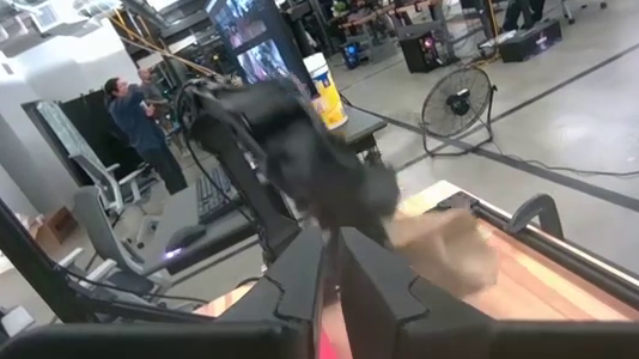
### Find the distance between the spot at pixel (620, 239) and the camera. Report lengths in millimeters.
Roughly 1776mm.

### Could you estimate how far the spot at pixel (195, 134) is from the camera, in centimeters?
Roughly 61.5cm.

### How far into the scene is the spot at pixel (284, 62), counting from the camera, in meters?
Roughly 1.015m.

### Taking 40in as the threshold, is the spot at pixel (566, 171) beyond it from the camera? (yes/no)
Yes.

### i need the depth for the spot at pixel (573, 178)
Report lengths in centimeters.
Roughly 227.2cm.

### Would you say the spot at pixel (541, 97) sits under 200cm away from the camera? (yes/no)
No.

